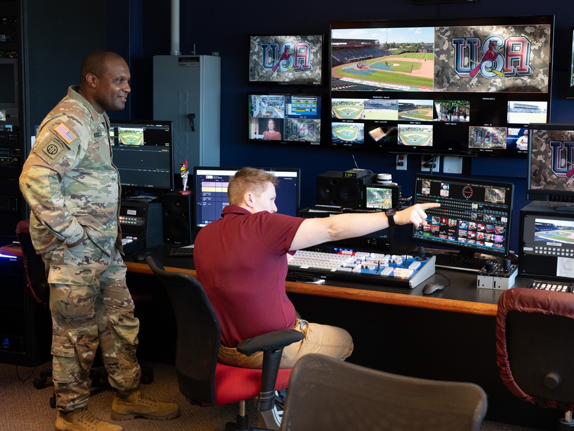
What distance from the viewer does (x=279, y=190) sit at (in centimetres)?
365

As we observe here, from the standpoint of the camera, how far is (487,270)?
3019mm

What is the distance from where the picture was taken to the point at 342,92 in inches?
197

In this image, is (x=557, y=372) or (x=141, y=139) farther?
(x=141, y=139)

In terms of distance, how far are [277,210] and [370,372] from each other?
213cm

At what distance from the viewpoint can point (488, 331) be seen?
10.5 ft

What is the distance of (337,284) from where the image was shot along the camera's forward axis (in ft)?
9.94

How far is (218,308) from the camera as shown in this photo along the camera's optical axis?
2568 mm

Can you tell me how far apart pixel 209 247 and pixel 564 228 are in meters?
1.58

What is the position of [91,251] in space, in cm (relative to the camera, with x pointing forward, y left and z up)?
(295, 83, -15)

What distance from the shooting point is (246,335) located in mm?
2560

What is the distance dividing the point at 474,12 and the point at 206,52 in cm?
210

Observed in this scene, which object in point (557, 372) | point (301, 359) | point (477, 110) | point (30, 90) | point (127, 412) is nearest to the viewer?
point (301, 359)

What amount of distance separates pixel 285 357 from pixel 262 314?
0.74 ft

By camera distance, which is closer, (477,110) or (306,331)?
(306,331)

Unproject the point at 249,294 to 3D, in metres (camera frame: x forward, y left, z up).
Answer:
(2.50, 0.13, -0.29)

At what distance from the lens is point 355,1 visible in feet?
16.4

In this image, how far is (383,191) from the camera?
3.58 meters

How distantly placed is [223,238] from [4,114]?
2.08m

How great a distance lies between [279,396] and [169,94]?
2997 mm

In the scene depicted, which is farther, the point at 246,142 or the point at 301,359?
the point at 246,142

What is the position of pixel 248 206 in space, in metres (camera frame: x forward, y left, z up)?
(2.64, 0.15, 0.04)

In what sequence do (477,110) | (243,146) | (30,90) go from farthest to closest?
(243,146), (477,110), (30,90)
